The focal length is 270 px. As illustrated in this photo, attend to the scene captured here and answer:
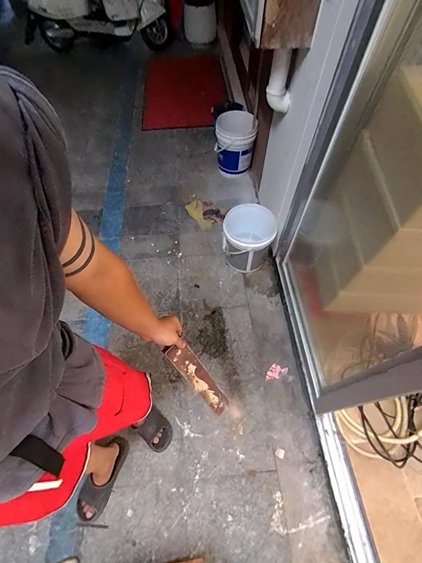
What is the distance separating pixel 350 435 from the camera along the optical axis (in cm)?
117.3

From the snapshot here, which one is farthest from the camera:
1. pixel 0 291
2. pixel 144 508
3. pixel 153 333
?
pixel 144 508

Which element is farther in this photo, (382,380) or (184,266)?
(184,266)

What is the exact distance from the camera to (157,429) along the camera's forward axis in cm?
120.9

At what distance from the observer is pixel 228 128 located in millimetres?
1932

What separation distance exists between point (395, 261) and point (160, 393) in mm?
1160

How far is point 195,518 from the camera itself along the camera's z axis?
109.8 cm

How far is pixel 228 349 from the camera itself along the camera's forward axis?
1.467 meters

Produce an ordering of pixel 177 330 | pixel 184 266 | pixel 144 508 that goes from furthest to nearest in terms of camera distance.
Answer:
pixel 184 266 > pixel 144 508 > pixel 177 330

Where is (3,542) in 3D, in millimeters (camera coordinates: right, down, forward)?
(-823, 1035, 1063)

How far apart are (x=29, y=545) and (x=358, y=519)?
129.6 centimetres

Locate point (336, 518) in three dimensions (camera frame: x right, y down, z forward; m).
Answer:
(0.502, 0.949, 1.073)

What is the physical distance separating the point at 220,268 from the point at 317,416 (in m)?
0.985

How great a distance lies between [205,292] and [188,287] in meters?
0.118

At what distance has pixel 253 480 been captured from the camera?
1.164m

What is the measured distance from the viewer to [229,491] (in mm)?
1145

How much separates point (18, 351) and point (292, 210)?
163.3 centimetres

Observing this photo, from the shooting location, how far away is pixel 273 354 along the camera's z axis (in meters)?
1.447

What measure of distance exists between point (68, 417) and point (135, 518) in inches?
38.17

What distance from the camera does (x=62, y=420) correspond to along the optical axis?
1.518 feet

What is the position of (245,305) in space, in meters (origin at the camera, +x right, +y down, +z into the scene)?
(0.209, 0.145, 1.613)

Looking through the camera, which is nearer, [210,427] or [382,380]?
[382,380]
